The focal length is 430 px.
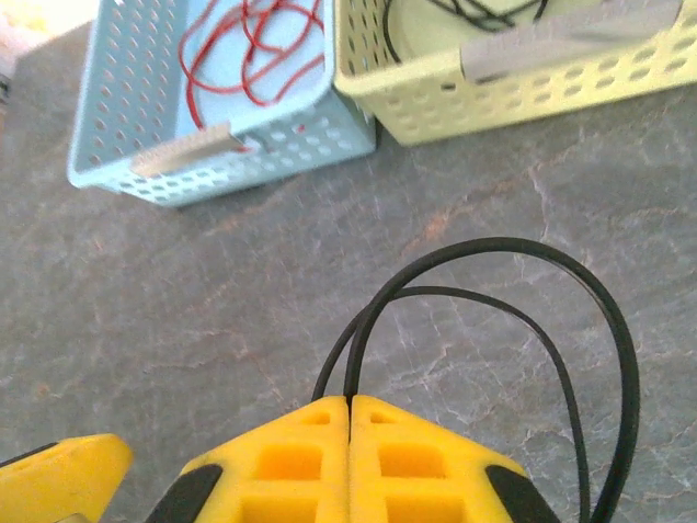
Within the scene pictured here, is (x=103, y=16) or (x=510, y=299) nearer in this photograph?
(x=510, y=299)

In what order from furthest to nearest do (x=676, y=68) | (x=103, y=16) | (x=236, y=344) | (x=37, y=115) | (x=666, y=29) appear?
(x=37, y=115)
(x=103, y=16)
(x=236, y=344)
(x=676, y=68)
(x=666, y=29)

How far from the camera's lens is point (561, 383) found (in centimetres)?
21.3

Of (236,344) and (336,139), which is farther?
(236,344)

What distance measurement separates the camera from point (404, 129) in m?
0.257

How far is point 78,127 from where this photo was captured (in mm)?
305

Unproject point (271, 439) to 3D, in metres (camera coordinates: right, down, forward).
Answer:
(-0.013, 0.030, 0.072)

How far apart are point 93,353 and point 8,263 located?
0.190 metres

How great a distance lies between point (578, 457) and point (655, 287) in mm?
90

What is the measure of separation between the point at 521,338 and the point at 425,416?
67 millimetres

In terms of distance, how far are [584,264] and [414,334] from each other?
0.099 meters

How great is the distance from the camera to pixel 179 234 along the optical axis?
1.167 feet

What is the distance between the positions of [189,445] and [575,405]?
0.817 ft

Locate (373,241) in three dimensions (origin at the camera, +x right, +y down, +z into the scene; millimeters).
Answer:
(16, -13, 277)

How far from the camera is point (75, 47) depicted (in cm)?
51.0

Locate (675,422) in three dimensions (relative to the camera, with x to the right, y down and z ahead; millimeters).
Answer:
(147, 72, 190)

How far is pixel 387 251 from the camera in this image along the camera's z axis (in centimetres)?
27.1

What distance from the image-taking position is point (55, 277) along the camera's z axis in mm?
415

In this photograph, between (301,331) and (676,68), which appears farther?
(301,331)

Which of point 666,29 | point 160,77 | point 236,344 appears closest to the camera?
point 666,29

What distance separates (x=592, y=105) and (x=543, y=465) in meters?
0.195

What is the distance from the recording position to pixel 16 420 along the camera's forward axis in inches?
15.29

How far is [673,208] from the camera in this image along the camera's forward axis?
0.209 meters
